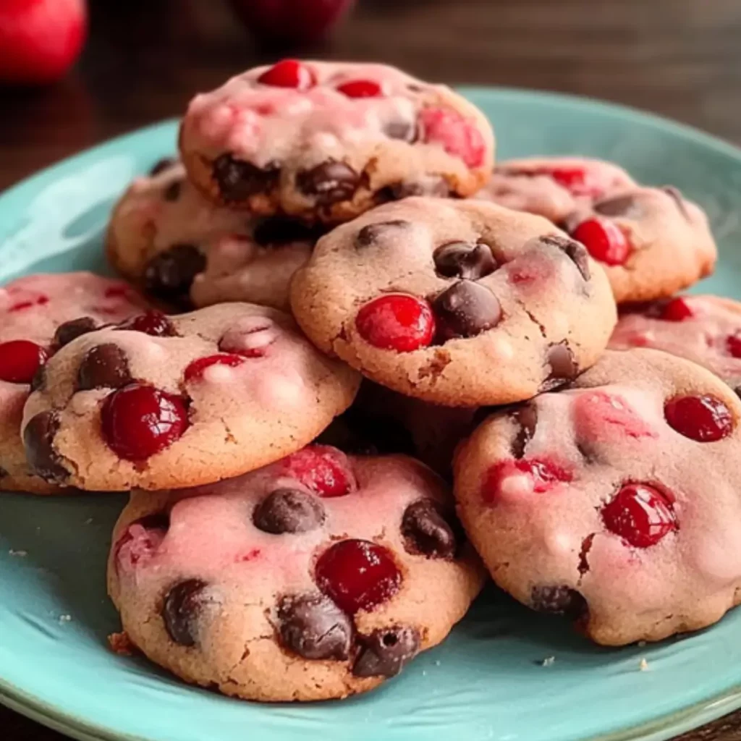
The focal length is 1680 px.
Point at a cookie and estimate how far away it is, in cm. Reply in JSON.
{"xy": [295, 577], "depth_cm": 28.9}
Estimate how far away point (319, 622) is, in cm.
28.4
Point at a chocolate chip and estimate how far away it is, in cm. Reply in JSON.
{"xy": [314, 627], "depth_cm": 28.4}
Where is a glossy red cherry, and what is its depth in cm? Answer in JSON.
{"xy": [142, 421], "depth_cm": 29.4}
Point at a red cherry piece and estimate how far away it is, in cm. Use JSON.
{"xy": [357, 574], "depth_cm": 29.0}
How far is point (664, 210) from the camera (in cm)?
36.3
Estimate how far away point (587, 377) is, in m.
0.320
